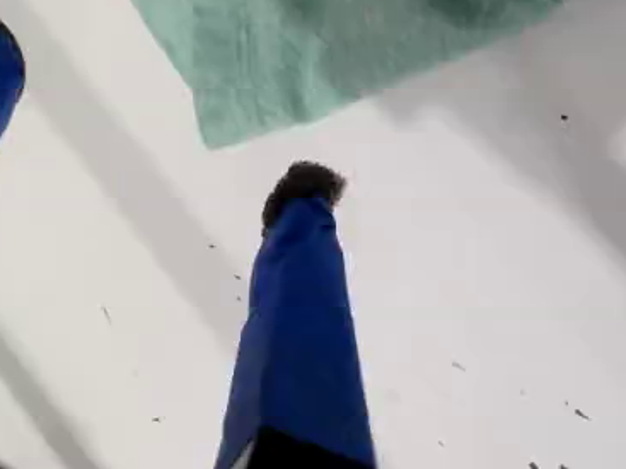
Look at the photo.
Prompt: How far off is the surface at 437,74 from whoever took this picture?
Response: 20.7 cm

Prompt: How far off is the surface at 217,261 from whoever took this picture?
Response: 27.9 cm

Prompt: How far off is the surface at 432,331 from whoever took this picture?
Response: 24.6 cm

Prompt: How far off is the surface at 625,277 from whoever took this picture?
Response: 21.0 cm

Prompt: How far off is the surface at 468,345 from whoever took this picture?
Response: 24.2 cm

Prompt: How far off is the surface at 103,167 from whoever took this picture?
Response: 28.9 cm

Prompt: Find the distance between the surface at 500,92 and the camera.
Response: 20.2 cm

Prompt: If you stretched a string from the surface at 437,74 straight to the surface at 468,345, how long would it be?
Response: 8.0 cm

